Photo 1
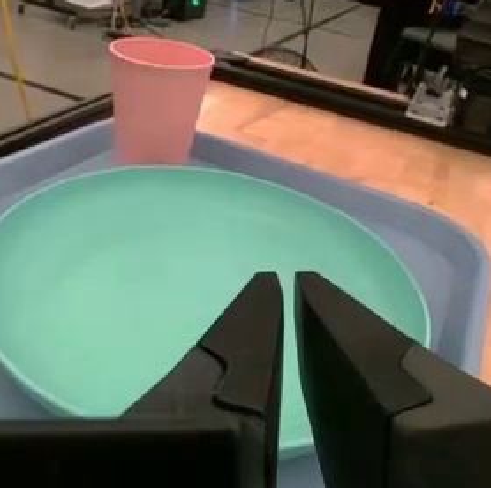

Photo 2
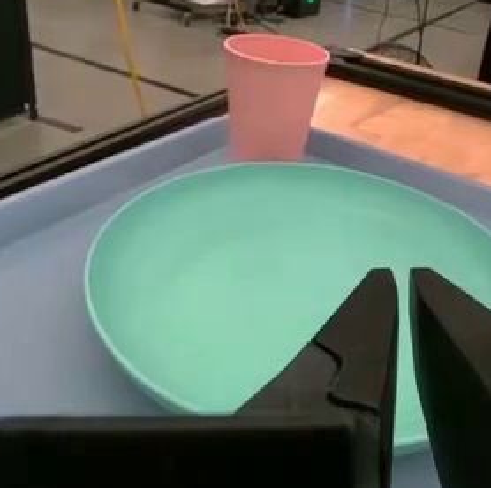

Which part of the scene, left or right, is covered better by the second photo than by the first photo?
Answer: left
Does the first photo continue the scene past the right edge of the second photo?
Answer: yes
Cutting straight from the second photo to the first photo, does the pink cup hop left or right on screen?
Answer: left
